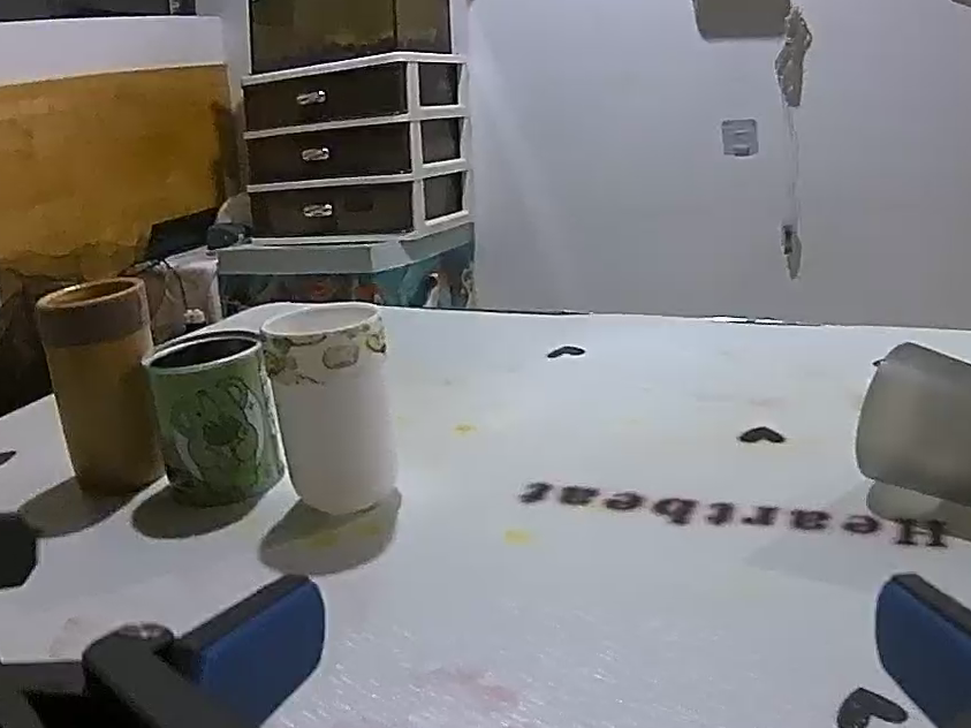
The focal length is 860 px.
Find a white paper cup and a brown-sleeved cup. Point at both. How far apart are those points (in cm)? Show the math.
White paper cup: at (323, 353), depth ~ 39.1 cm
Brown-sleeved cup: at (92, 326), depth ~ 42.5 cm
Gap in the image plane ~ 15.9 cm
Depth gap = 42.5 - 39.1 = 3.4 cm
Distance = sqrt(gap in the image plane**2 + depth gap**2) = sqrt(15.9**2 + 3.4**2) = 16.3 cm
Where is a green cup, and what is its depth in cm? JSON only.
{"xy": [220, 446], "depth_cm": 43.4}
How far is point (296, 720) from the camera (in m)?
0.276
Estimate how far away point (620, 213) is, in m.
1.375
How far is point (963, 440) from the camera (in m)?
0.378
